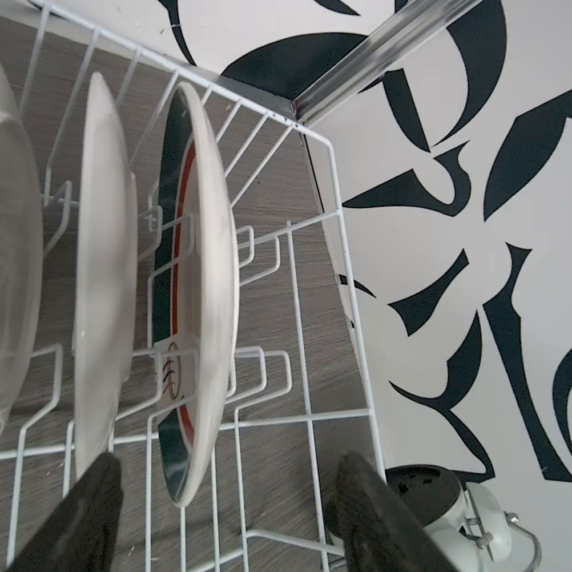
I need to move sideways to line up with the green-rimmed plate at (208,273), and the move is 0.6 in left.
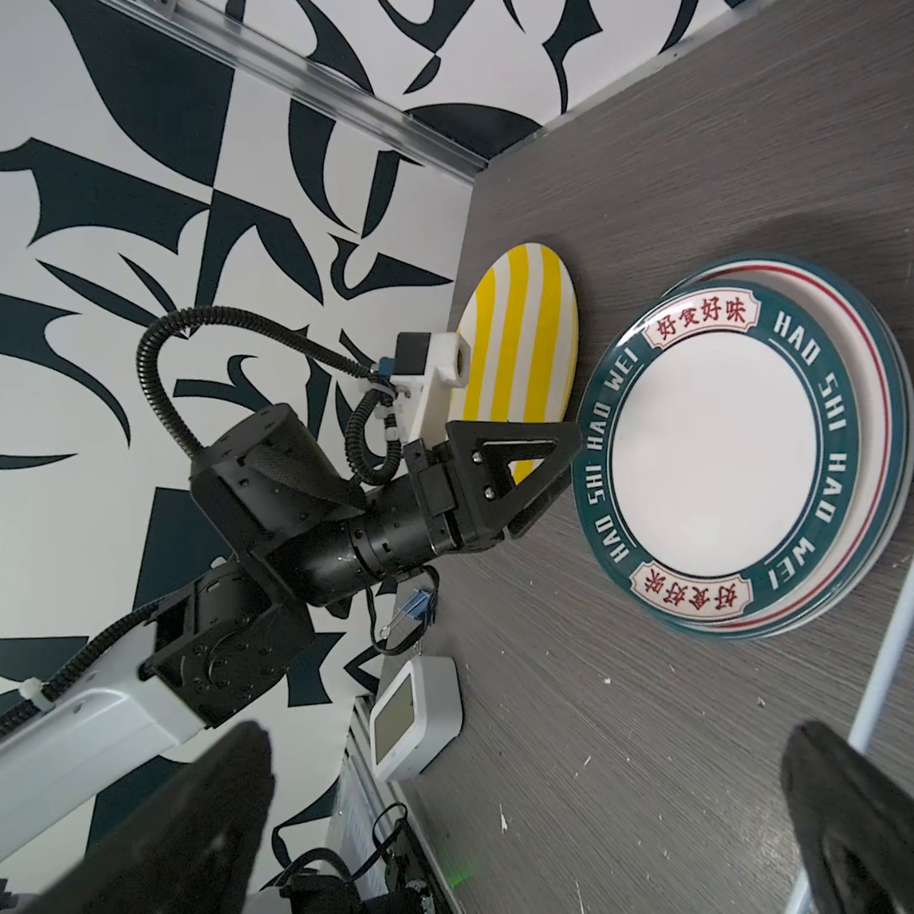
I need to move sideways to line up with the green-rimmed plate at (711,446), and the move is 3.7 in right.
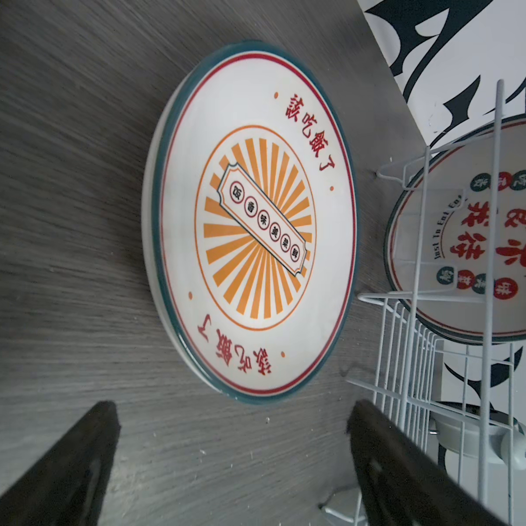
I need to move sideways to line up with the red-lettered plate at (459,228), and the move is 9.4 in right.
